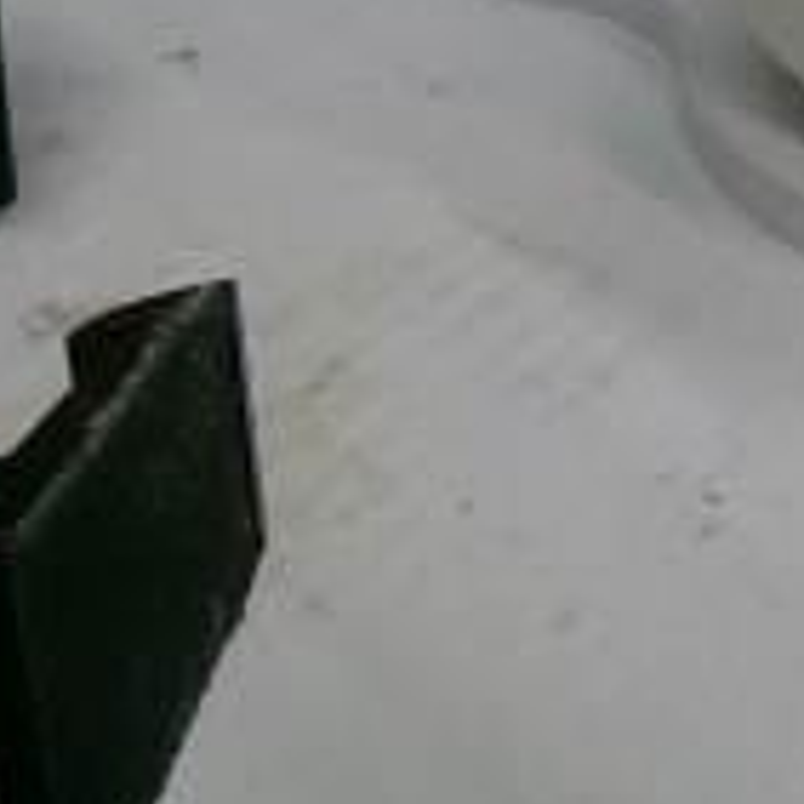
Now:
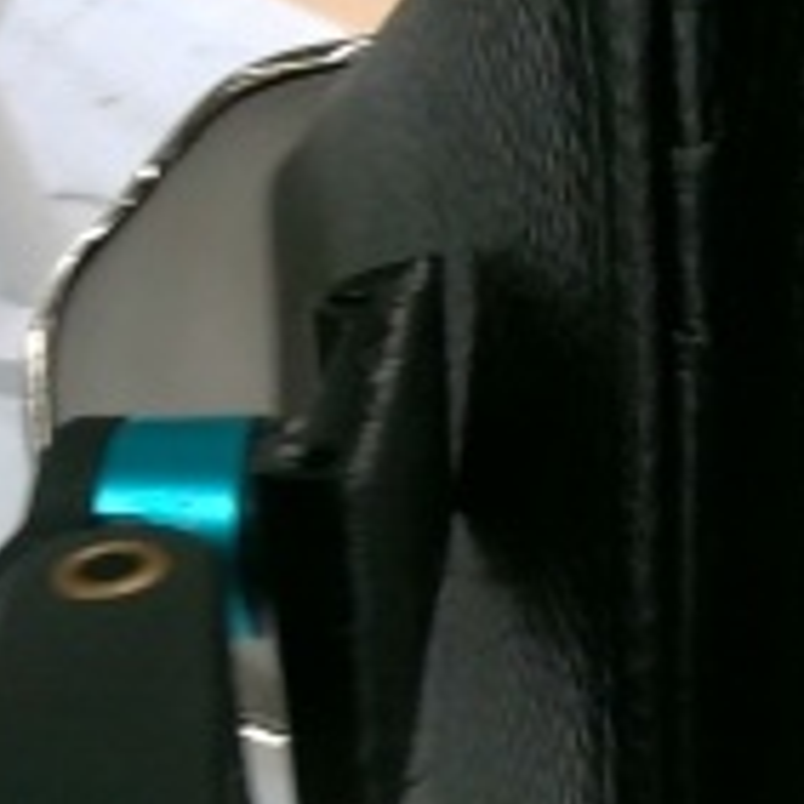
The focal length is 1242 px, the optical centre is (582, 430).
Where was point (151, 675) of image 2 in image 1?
on the gripper
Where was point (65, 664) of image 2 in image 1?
on the gripper
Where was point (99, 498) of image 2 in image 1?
on the gripper
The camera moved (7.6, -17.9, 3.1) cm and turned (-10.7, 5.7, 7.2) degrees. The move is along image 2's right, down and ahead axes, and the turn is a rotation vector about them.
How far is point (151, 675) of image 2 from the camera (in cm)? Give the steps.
In image 1: it moves with the camera, so can't triangulate
Depth by eye ≈ 6.6 cm
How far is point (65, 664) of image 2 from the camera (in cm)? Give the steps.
In image 1: it moves with the camera, so can't triangulate
Depth by eye ≈ 6.7 cm
